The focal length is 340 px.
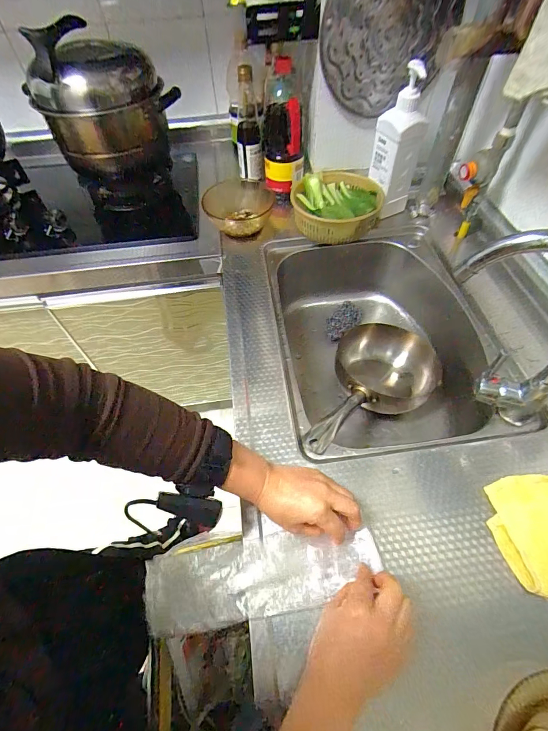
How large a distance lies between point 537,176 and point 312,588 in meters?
0.798

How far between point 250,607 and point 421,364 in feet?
1.877

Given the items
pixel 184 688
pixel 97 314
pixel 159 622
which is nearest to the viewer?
pixel 159 622

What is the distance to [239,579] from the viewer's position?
409 mm

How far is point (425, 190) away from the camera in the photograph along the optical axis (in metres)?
0.804

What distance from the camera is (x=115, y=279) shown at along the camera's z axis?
786mm

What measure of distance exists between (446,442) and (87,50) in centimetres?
104.0

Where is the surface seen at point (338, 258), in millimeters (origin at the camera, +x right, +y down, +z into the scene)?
(160, -265, 858)

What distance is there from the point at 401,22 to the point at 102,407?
2.798ft

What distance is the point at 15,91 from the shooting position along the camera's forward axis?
0.944 meters

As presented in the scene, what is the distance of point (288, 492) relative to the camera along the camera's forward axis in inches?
15.69

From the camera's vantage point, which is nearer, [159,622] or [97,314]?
[159,622]

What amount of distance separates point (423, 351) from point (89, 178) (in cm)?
87.4

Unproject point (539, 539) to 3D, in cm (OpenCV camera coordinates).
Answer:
(33.2, 21.7, 43.2)

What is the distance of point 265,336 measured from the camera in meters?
0.637

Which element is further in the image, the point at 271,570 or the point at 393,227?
the point at 393,227

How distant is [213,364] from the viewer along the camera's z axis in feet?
3.711

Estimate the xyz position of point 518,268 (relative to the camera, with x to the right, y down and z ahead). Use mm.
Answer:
(464, -184, 654)

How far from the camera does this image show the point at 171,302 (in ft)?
2.917

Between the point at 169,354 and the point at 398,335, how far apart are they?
2.185 feet

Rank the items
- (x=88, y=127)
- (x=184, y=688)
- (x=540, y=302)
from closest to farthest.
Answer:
(x=184, y=688) → (x=540, y=302) → (x=88, y=127)

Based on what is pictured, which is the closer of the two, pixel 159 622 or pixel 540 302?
pixel 159 622

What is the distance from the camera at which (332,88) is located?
0.718 m
